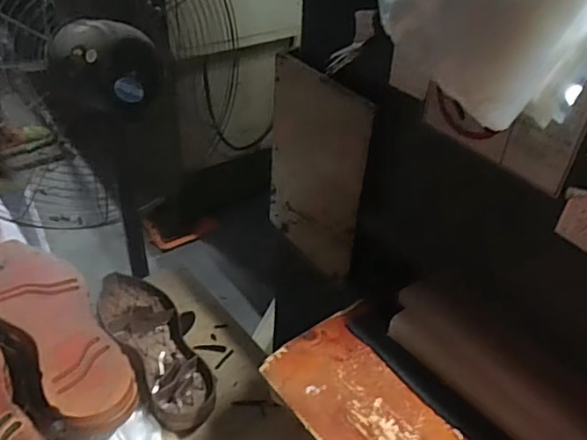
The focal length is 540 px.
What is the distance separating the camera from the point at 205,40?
5.061 ft

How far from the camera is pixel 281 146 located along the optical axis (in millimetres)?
733

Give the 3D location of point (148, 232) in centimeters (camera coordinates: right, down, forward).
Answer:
(-55.5, 4.9, 208.4)

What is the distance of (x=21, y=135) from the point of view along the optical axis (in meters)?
2.384

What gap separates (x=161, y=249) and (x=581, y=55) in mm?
1817

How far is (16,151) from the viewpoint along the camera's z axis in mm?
2368

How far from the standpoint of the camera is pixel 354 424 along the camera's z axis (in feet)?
1.744

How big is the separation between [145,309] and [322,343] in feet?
1.062

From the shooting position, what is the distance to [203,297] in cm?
91.3

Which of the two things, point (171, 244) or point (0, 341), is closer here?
point (0, 341)

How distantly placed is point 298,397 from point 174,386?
0.234 metres

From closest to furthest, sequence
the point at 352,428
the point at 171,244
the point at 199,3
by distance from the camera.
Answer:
1. the point at 352,428
2. the point at 199,3
3. the point at 171,244

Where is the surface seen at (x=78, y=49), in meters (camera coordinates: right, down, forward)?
(-0.340, -0.269, 0.861)

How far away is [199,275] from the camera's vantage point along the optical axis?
1.948 m

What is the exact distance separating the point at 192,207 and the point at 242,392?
1.439 meters

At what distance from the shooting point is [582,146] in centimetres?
42.2

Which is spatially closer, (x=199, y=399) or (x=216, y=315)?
(x=199, y=399)

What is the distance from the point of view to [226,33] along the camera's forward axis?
152.1cm

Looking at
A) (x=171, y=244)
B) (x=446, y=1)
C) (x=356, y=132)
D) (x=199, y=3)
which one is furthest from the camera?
(x=171, y=244)

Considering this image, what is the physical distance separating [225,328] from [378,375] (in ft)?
1.154

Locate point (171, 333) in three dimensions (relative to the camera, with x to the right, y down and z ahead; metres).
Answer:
(-0.176, 0.165, 0.786)

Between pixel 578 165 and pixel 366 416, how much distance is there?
30.3 centimetres
